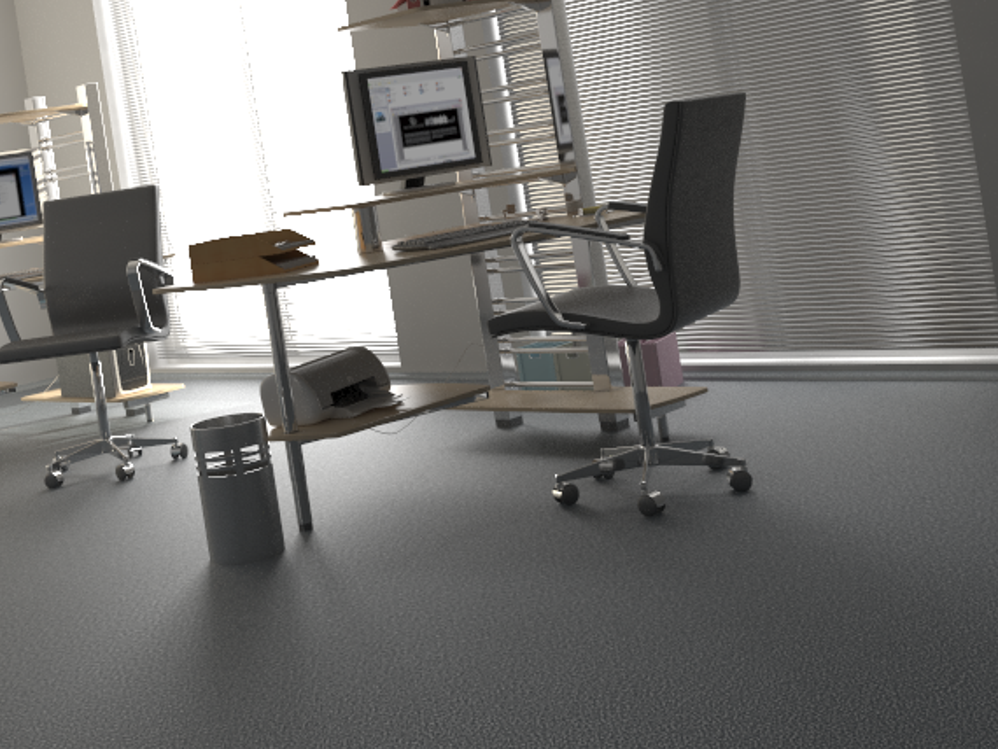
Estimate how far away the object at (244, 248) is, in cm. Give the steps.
Edge pixels: (189, 253), (315, 242)
Actual size ≈ 37.4 cm
Size in pixels = sqrt((315 - 189)^2 + (253 - 242)^2) = 126 px
Focal length ≈ 1550 px
Depth = focal length * actual size / size in pixels = 1550 * 37.4 / 126 = 460.1 cm
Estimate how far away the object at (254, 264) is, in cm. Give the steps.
Edge pixels: (193, 270), (318, 263)
Actual size ≈ 37.2 cm
Size in pixels = sqrt((318 - 193)^2 + (270 - 263)^2) = 125 px
Depth = focal length * actual size / size in pixels = 1550 * 37.2 / 125 = 461.3 cm
